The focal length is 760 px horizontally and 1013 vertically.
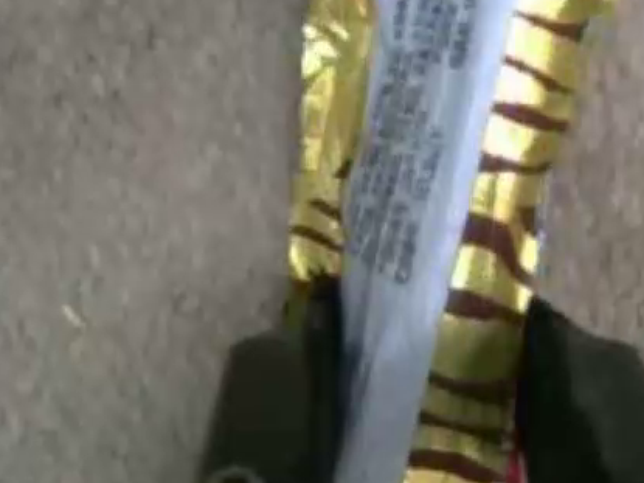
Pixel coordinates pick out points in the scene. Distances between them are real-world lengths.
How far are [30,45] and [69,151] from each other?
0.015 metres

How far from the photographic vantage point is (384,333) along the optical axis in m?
0.114

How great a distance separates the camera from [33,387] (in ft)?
0.395

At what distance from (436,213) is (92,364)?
5.8 cm

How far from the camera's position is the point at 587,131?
14.2cm

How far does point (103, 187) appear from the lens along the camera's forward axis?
0.126 meters

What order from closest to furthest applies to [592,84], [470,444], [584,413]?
[584,413]
[470,444]
[592,84]

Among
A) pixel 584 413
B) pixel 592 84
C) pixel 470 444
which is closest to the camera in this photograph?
pixel 584 413

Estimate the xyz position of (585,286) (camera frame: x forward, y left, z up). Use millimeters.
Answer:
(137, -49, -6)

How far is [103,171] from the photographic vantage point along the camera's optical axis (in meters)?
0.127

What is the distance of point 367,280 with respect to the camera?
115 millimetres

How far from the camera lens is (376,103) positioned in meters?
0.115

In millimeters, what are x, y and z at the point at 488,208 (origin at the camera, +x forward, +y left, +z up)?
(111, -25, 3)

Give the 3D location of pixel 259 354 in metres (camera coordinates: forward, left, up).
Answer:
(0.106, 0.009, -0.012)

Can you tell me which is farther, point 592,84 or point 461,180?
point 592,84

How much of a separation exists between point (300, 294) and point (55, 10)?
0.054 meters

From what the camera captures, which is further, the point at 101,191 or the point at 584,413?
the point at 101,191

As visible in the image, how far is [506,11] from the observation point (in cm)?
10.8

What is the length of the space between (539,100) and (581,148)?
0.114ft

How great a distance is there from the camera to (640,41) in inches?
5.78

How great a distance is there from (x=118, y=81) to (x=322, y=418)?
5.8 centimetres
